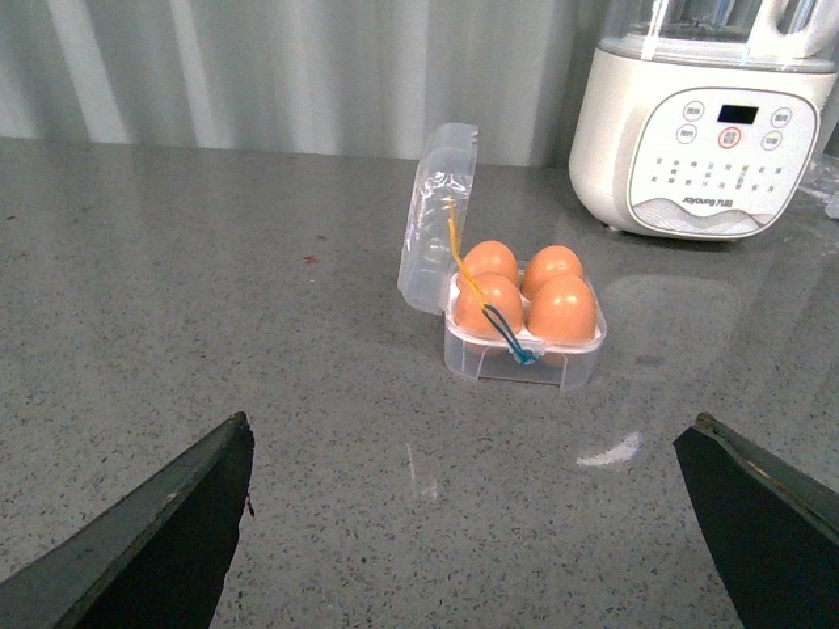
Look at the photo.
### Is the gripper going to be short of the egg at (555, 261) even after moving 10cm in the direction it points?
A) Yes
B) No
A)

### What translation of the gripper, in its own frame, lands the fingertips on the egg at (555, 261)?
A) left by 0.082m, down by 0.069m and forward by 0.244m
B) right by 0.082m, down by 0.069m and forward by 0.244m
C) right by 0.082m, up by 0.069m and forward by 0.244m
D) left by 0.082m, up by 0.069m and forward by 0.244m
B)

